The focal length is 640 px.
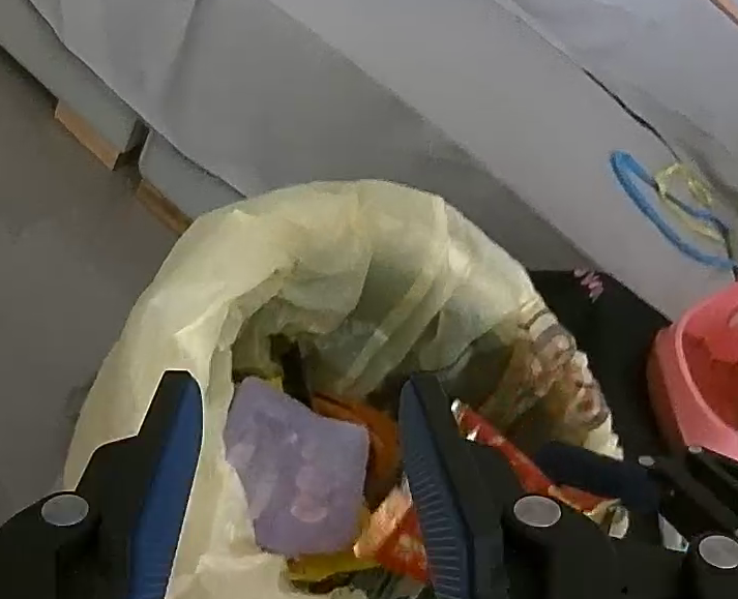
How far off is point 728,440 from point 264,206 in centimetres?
30.4

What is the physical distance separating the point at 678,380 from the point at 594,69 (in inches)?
35.69

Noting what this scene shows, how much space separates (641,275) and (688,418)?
1.146 ft

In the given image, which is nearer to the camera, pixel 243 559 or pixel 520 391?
pixel 243 559

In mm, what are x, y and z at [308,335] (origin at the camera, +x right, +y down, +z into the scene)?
(-29, 18, 315)

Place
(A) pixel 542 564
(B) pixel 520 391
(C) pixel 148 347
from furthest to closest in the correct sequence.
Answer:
1. (B) pixel 520 391
2. (C) pixel 148 347
3. (A) pixel 542 564

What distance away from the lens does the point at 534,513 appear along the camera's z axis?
3.29 inches

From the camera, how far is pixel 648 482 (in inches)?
9.22

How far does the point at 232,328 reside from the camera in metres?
0.23

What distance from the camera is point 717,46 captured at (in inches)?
40.92

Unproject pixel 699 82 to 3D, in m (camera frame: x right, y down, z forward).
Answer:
(0.652, -0.394, 1.065)

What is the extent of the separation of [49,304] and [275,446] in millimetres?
600

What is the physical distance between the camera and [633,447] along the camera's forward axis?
1.183 ft

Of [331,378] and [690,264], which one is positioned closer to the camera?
[331,378]

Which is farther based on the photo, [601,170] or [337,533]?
[601,170]

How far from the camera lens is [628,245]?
701 millimetres

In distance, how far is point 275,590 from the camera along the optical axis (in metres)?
0.17

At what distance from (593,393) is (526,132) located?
20.45 inches

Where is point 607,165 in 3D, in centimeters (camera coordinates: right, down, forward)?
(32.7, -17.3, 81.0)

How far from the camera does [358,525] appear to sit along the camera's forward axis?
27.4 cm

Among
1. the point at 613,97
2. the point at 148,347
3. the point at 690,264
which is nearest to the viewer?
the point at 148,347

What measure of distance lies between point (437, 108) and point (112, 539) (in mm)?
665

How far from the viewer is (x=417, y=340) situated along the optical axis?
1.055 ft
